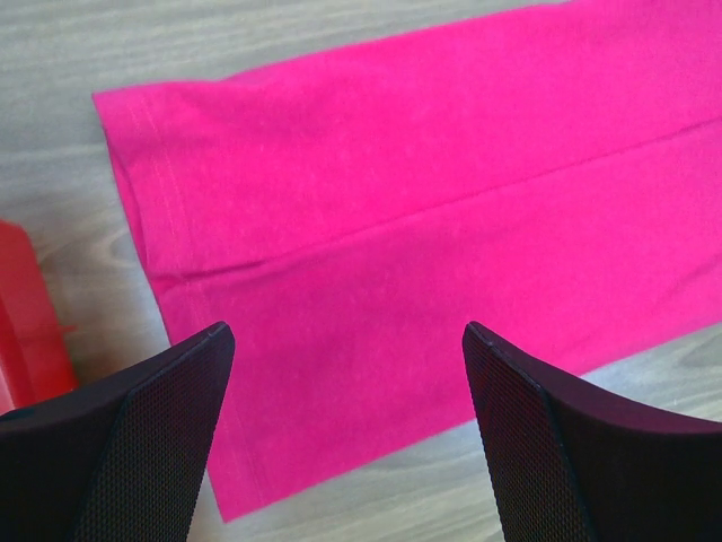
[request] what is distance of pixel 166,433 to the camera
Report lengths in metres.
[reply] 0.101 m.
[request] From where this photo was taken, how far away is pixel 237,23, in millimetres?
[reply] 239 mm.
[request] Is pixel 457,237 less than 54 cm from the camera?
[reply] Yes.
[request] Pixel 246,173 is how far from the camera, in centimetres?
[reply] 23.4 cm.
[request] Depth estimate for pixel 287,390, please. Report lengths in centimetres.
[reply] 23.9 cm.
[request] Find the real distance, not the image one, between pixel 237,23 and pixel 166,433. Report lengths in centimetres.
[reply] 22.4 cm.
